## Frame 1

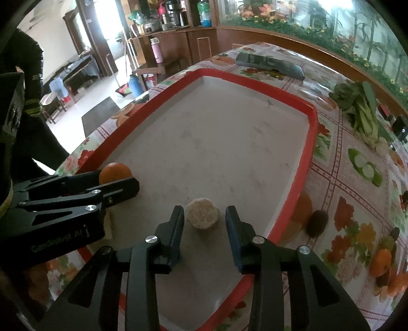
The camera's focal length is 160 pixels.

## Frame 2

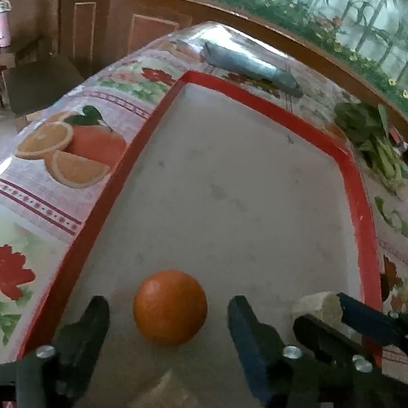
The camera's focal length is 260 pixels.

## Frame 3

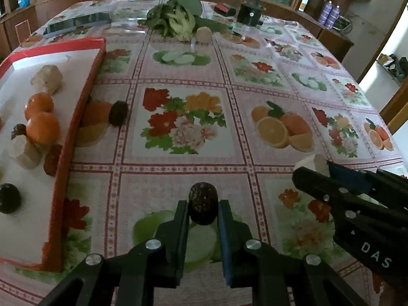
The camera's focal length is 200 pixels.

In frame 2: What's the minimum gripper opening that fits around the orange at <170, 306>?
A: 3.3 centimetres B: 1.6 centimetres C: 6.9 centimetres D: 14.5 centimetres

A

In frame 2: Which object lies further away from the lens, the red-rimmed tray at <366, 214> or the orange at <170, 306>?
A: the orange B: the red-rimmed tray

B

